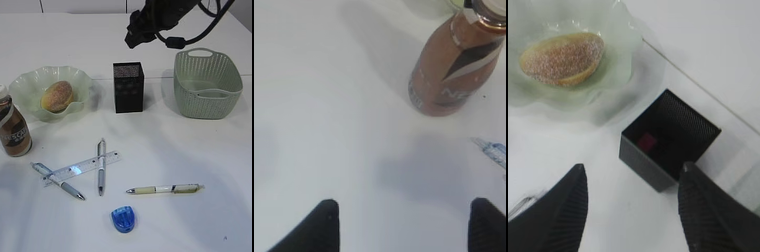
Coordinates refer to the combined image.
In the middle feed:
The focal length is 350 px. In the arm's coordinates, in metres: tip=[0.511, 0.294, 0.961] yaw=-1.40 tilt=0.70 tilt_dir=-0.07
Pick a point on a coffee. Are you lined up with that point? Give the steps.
Coffee: pixel (467, 50)
Where the gripper would land if lowered straight down: (357, 236)
Offset right in the picture ≈ 0.060 m
Offset up in the picture ≈ 0.119 m
Picture right, in the arm's axes = (cos(yaw), sin(yaw)) = (cos(-1.40), sin(-1.40)) = (0.170, -0.985)
Picture up, in the arm's axes = (-sin(yaw), cos(yaw)) = (0.985, 0.170)
Move = offset right × picture right + offset up × picture up = 0.060 × (0.170, -0.985) + 0.119 × (0.985, 0.170) = (0.127, -0.039) m
Goal = tip + move = (0.511, 0.294) + (0.127, -0.039) = (0.638, 0.255) m
Distance to move = √(0.127² + (-0.039)²) = 0.133 m
Lined up (within 0.02 m)? 0.133 ≥ 0.02, so no
